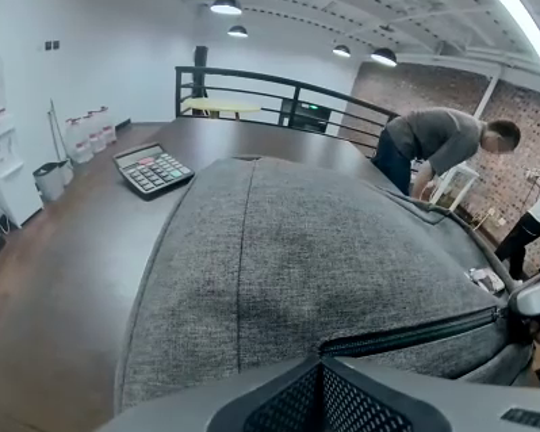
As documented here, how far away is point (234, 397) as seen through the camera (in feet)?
0.194

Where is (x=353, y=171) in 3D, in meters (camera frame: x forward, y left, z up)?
(0.574, -0.242, 0.140)

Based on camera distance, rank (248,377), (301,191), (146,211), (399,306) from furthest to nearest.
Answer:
(146,211) > (301,191) > (399,306) > (248,377)

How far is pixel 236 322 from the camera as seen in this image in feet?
0.339

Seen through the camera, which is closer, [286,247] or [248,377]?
[248,377]

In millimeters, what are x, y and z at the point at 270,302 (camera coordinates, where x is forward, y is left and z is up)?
(109, 1, -48)

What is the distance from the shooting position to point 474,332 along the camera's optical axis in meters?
0.084

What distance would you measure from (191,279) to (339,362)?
94 millimetres

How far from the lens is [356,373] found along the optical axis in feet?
0.207

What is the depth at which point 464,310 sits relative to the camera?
0.090 meters

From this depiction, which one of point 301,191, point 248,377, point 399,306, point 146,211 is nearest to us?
point 248,377

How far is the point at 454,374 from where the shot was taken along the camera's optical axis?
0.252 ft

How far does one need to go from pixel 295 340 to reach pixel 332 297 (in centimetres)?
3.1

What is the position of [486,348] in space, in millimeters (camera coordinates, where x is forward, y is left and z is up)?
(77, -161, -98)

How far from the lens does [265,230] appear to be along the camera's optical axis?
0.135m

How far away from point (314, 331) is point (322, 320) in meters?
0.015

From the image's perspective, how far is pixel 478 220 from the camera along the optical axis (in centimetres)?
230.3

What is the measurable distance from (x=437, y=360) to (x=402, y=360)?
27 millimetres

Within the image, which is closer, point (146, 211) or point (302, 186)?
point (302, 186)

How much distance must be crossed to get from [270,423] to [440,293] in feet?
0.419

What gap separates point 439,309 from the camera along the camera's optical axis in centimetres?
9.0

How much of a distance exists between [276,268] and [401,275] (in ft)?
0.258

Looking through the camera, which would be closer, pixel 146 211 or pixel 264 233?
pixel 264 233
